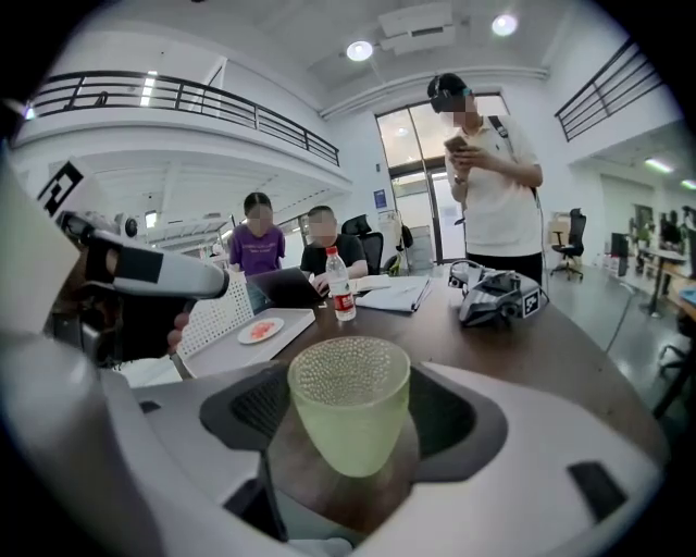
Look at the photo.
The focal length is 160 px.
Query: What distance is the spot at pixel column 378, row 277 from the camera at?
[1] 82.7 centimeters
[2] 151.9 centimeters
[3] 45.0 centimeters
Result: [1] 82.7 centimeters
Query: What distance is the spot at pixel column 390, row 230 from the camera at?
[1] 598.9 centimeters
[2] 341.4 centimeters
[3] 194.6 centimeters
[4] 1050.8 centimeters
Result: [2] 341.4 centimeters
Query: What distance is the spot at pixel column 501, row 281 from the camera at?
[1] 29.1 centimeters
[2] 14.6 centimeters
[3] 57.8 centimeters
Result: [1] 29.1 centimeters
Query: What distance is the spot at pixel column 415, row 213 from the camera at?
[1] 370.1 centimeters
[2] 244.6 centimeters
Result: [1] 370.1 centimeters
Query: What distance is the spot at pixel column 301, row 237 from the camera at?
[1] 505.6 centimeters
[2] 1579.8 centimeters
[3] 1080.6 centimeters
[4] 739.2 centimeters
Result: [1] 505.6 centimeters
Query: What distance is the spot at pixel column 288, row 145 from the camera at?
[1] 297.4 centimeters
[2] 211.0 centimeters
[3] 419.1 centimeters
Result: [2] 211.0 centimeters
